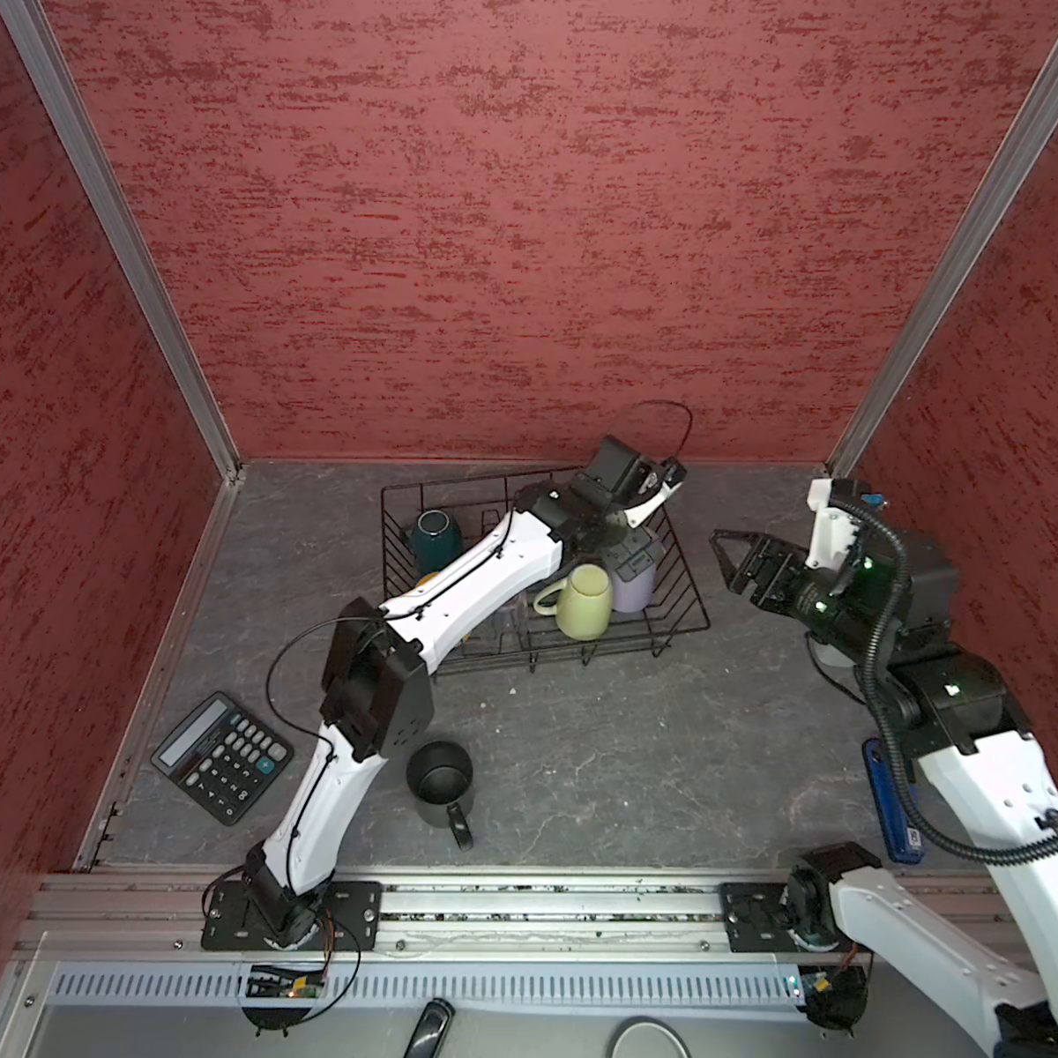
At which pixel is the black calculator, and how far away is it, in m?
(226, 757), 0.853 m
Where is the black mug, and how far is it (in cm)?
(440, 773), 85.2 cm
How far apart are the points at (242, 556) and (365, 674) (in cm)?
63.0
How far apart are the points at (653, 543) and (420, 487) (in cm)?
41.4
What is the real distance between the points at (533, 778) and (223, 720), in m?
0.435
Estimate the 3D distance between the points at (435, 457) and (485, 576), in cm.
72.5
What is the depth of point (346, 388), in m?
1.132
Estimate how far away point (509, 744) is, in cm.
89.2
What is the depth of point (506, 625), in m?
0.933
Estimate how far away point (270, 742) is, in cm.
86.7
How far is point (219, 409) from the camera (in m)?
1.178
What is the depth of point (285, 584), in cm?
106.0
